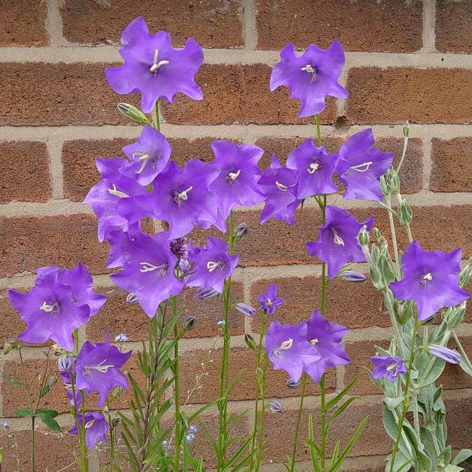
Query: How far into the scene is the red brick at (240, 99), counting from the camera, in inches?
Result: The depth is 41.4in.
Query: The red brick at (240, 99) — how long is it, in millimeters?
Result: About 228mm.
